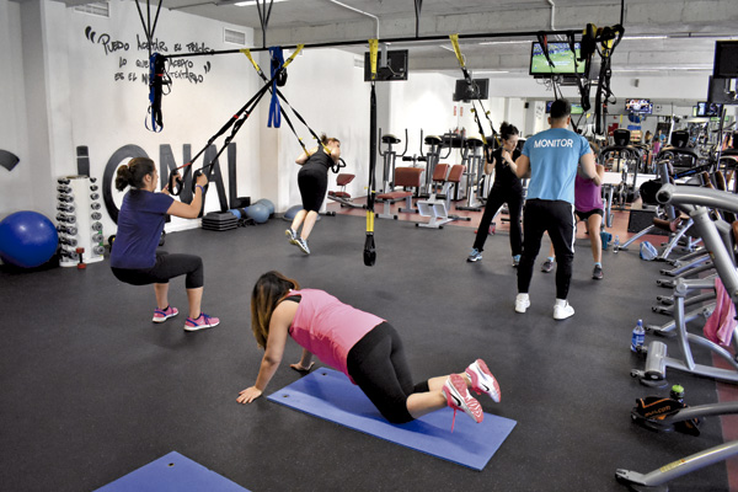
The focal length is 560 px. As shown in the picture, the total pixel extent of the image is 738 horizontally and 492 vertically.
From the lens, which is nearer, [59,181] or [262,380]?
[262,380]

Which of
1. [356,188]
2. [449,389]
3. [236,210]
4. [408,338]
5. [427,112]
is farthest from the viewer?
[427,112]

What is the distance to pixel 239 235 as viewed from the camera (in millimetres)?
6516

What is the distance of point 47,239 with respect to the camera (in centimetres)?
465

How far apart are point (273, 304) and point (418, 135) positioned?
9.92m

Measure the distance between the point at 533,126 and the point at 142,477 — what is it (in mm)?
19326

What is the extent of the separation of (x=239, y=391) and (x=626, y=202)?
9032 mm

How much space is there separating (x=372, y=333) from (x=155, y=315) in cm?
197

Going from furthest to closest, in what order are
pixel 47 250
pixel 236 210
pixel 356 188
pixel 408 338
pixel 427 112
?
pixel 427 112, pixel 356 188, pixel 236 210, pixel 47 250, pixel 408 338

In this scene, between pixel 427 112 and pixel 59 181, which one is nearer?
pixel 59 181

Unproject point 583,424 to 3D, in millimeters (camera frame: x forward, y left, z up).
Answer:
(2385, -915, -763)

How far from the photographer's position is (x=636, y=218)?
705 centimetres

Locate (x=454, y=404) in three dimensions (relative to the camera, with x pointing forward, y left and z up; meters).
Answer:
(1.99, -0.30, -0.56)

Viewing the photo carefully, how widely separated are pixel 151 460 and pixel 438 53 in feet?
29.6

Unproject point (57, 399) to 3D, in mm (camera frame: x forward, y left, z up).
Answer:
(2510, 1399, -687)

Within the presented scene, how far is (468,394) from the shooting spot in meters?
2.01

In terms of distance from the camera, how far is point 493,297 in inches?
169

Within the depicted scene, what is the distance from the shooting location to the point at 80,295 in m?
4.09

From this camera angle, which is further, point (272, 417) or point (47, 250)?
point (47, 250)

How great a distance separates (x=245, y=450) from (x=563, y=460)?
1205 mm

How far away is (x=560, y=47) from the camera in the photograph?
6.65 m

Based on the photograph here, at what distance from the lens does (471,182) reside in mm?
8938

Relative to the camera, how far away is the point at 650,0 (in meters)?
5.57
